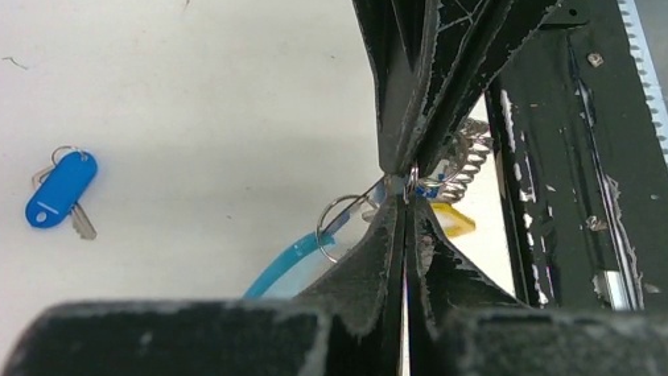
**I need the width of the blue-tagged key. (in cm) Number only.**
2.2

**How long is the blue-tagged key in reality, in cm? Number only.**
4.8

